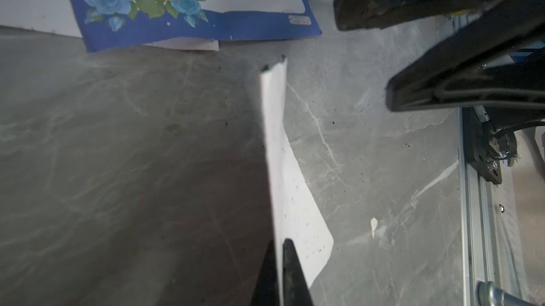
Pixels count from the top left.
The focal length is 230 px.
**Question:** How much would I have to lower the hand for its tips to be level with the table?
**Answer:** ~35 mm

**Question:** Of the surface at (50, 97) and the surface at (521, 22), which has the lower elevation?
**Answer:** the surface at (50, 97)

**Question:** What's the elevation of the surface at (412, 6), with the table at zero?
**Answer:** ~85 mm

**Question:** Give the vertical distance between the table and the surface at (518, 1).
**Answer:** ~119 mm

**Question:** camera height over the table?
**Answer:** ~127 mm

